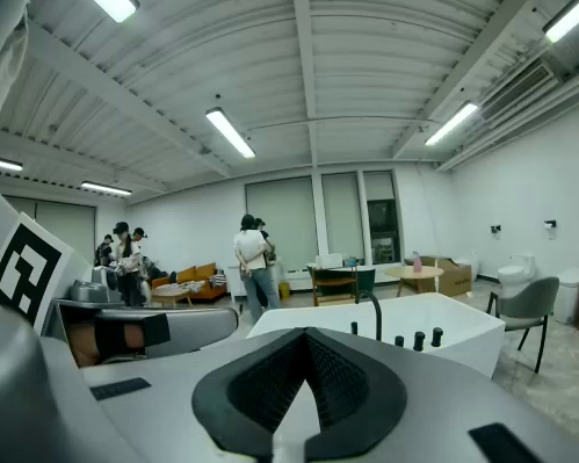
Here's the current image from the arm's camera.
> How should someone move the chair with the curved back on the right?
Grip it firmly by the frame and lift it clear of the floor so its legs don't scrape.
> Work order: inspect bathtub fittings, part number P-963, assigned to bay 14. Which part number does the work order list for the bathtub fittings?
The work order lists part number P-963.
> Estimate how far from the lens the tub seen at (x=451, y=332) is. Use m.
Around 0.78 meters.
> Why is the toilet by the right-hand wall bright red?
It isn't red; it's white.
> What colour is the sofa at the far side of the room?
Orange-brown
